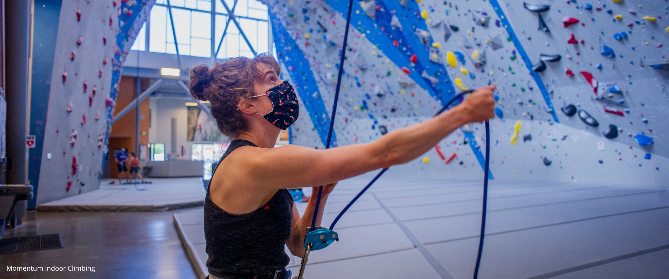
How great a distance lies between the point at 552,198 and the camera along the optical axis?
13.3 ft

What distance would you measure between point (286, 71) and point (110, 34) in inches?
169

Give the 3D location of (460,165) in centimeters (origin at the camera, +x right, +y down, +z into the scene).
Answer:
(269, 56, 807)

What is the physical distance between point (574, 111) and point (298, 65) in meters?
6.33

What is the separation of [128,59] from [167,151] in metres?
5.92

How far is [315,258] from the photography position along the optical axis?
2236 millimetres

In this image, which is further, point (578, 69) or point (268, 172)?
point (578, 69)

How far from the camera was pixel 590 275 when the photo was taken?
1.69 meters

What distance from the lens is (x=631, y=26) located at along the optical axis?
398 centimetres

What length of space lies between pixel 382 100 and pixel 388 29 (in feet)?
7.22

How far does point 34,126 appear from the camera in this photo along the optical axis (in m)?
5.41

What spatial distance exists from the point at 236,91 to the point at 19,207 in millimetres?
4563

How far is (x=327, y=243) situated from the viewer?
1.03 m

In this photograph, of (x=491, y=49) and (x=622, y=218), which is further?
(x=491, y=49)

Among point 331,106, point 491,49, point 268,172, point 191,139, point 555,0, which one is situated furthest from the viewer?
point 191,139

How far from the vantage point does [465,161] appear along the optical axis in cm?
797

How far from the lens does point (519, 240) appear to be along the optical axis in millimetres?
2361

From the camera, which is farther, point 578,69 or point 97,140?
point 97,140

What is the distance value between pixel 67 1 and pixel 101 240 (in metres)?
3.86

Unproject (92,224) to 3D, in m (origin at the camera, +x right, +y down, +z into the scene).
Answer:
(-2.66, 0.94, 4.17)

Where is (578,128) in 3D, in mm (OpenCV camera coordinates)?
(3678, -162, 5719)

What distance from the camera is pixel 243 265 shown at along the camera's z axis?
3.00 ft

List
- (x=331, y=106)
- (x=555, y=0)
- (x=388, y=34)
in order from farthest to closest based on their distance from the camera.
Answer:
(x=331, y=106) → (x=388, y=34) → (x=555, y=0)
